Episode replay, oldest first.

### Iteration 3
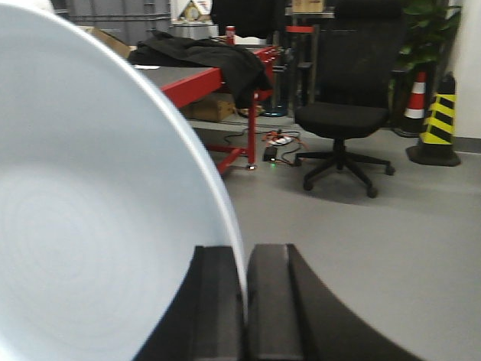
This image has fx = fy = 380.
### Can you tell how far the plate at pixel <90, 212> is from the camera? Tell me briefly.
0.15 metres, roughly.

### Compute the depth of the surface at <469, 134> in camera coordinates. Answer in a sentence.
It's 2.82 metres away.

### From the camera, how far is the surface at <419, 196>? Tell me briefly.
Maybe 2.27 metres.

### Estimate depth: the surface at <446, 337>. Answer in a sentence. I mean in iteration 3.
It's 1.34 metres away.


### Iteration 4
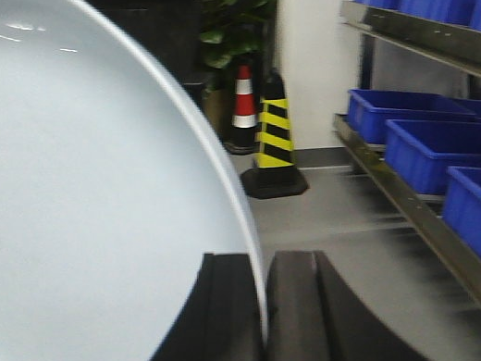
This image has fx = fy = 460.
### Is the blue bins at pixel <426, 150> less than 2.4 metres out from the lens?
Yes

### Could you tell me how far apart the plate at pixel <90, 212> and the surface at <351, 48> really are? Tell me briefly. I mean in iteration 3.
Best guess: 2.52 metres.

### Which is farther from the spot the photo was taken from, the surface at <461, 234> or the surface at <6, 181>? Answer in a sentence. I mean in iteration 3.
That would be the surface at <461, 234>.

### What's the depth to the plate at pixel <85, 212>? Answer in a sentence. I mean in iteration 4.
Its depth is about 0.15 metres.

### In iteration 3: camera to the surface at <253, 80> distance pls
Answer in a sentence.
The depth is 2.17 metres.

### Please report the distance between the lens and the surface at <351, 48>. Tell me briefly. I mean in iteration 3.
Approximately 2.39 metres.

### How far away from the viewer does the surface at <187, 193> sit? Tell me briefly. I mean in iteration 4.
0.14 metres, roughly.

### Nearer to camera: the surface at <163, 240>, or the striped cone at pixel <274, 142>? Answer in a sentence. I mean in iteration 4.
The closer one is the surface at <163, 240>.

